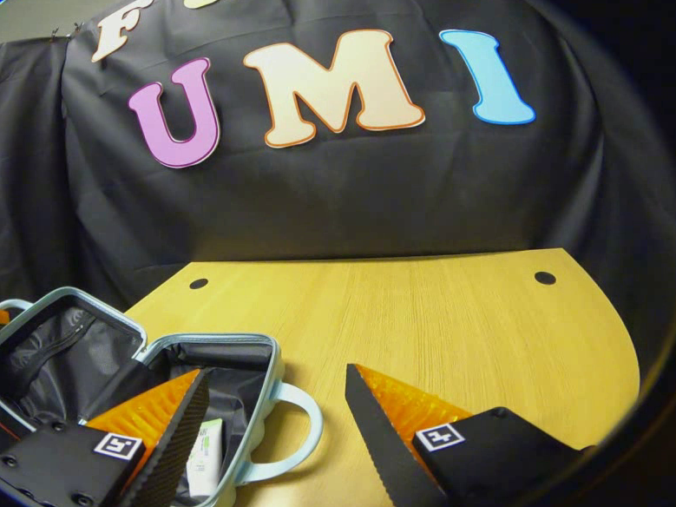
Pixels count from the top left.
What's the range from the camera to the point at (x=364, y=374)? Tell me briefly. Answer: The depth is 5.2 inches.
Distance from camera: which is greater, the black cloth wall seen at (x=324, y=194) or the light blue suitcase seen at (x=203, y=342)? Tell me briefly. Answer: The black cloth wall is the farther one.
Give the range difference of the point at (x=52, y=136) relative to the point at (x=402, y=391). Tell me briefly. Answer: Close to 13.8 inches.
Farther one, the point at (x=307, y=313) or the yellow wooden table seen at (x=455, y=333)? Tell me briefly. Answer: Farther: the point at (x=307, y=313)
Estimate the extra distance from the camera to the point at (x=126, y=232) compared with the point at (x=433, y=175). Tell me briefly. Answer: About 4.2 inches further away.
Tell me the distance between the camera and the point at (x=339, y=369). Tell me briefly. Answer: It's 14.7 inches away.
